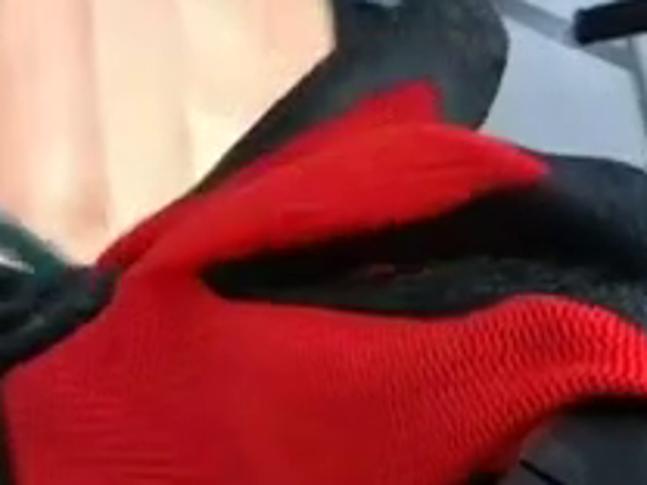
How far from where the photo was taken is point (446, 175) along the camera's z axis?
0.365 feet

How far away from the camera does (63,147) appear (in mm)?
484

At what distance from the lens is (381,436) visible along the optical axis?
10.1 cm

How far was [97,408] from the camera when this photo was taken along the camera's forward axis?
0.133 metres

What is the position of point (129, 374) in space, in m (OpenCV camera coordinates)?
(-0.022, 0.016, 0.130)

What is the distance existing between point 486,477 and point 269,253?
4.1 centimetres

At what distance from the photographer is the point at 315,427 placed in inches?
4.22

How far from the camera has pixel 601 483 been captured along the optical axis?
0.070 m

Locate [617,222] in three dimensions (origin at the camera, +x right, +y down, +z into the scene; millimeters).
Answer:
(32, -2, 108)

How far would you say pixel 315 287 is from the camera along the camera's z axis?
0.402 feet

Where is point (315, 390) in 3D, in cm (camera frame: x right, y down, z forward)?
(0.0, 1.5, 10.7)

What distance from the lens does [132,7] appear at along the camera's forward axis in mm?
532

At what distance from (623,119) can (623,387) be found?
2523 mm

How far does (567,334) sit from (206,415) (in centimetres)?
4.7

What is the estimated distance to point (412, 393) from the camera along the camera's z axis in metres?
0.098

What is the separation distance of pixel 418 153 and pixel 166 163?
1.347 ft

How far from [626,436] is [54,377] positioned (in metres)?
0.081
